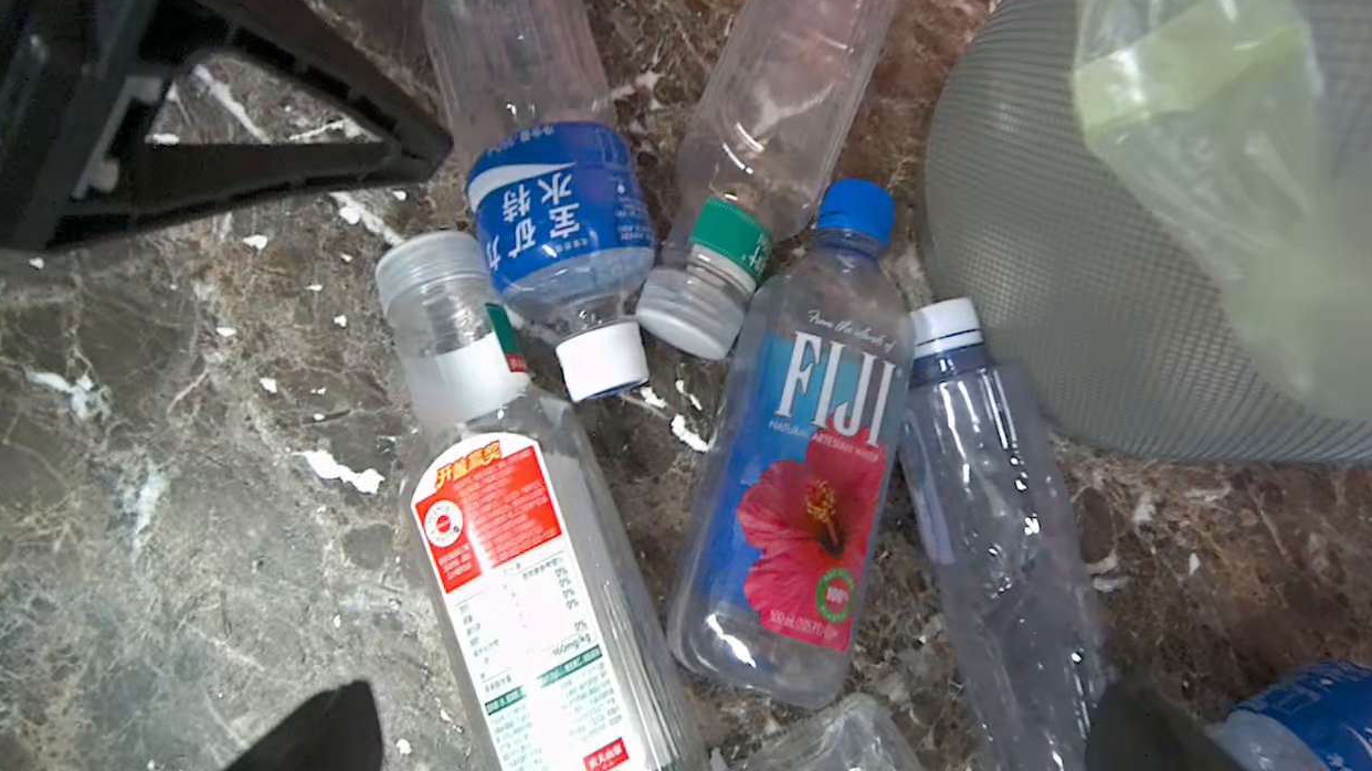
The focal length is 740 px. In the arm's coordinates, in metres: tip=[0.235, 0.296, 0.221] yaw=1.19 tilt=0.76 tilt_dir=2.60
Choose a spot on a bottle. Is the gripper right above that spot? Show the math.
Bottle: pixel (983, 475)
Going straight down, the gripper lands at: (646, 611)
Error right in the picture ≈ 0.122 m
Error up in the picture ≈ 0.041 m
Picture right, in the arm's axes = (cos(yaw), sin(yaw)) = (cos(1.19), sin(1.19)) = (0.372, 0.928)
Picture up, in the arm's axes = (-sin(yaw), cos(yaw)) = (-0.928, 0.372)
Move = error right · picture right + error up · picture up = 0.122 · (0.372, 0.928) + 0.041 · (-0.928, 0.372) = (0.007, 0.128) m
Target = tip + move = (0.235, 0.296) + (0.007, 0.128) = (0.242, 0.424) m
Distance to move = √(0.007² + 0.128²) = 0.128 m
Lined up (within 0.02 m)? 0.128 ≥ 0.02, so no
